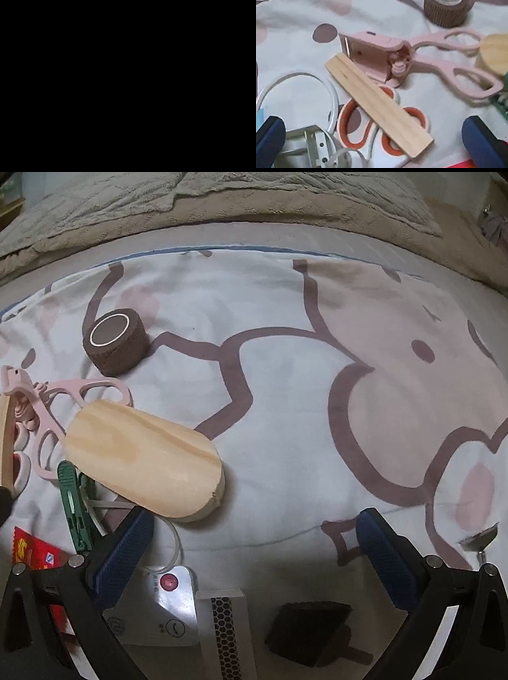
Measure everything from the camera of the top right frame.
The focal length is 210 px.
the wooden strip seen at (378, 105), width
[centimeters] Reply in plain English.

The wooden strip seen at (378, 105) measures 1.7 centimeters across.

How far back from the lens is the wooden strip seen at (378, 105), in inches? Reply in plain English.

The wooden strip seen at (378, 105) lies at roughly 5.2 inches from the camera.

